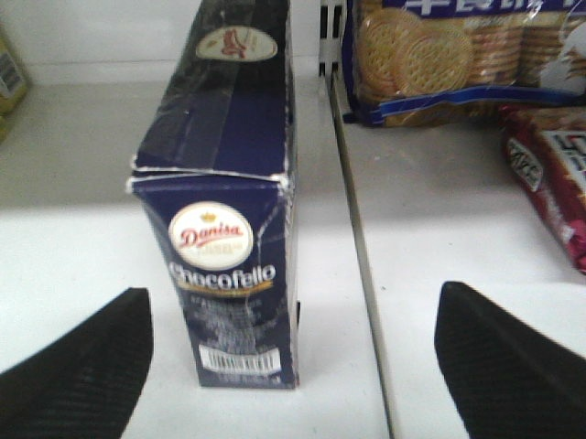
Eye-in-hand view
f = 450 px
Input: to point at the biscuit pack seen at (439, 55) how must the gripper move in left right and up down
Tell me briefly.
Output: 0.099 metres to the right and 0.056 metres up.
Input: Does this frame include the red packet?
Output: Yes.
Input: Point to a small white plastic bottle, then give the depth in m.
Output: I can't find the small white plastic bottle in this picture.
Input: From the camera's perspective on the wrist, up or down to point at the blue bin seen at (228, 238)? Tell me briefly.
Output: I don't see any blue bin in this image.
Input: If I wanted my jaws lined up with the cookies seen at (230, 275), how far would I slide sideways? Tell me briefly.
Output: About 0.020 metres to the left.
